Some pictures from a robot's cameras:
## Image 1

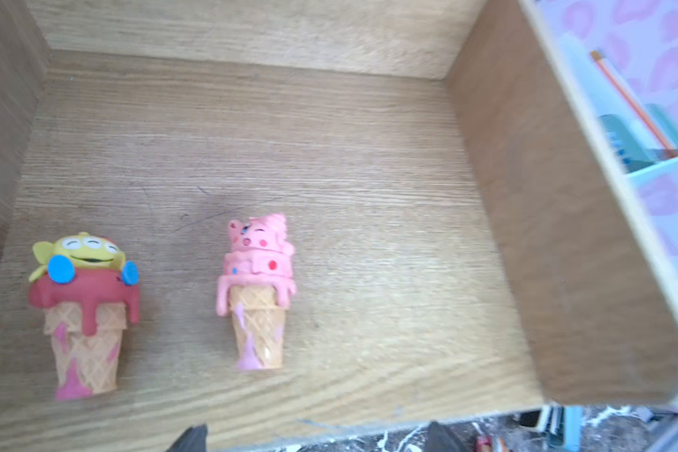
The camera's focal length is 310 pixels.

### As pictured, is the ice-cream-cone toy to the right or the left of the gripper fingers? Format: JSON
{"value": "left"}

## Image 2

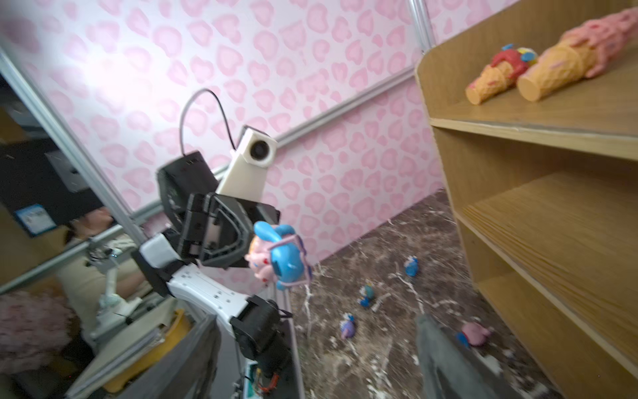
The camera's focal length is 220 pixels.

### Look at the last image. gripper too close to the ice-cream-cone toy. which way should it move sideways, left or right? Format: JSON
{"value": "left"}

